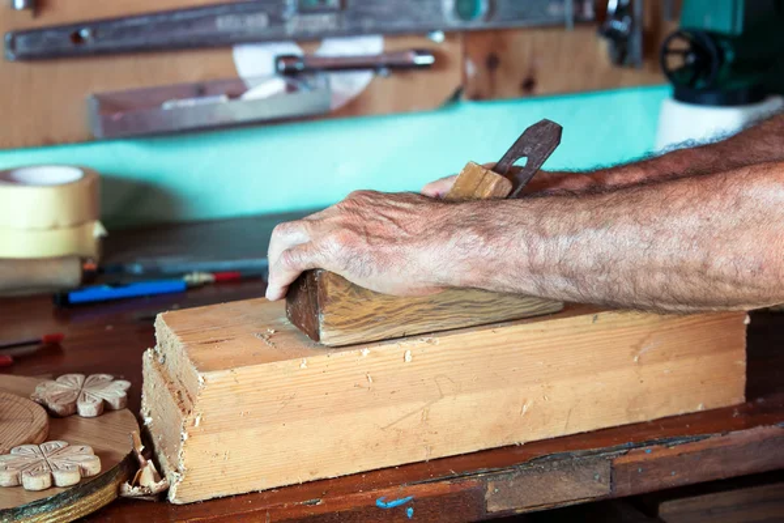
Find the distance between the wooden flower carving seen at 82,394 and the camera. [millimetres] 1032 mm
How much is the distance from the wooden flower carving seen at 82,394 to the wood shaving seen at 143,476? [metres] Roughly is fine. 0.10 m
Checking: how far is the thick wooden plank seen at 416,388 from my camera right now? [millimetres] 995 mm
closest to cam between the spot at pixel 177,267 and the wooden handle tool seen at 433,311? the wooden handle tool seen at 433,311
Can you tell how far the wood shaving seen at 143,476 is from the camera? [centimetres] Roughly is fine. 96 cm
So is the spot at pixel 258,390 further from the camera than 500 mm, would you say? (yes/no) yes
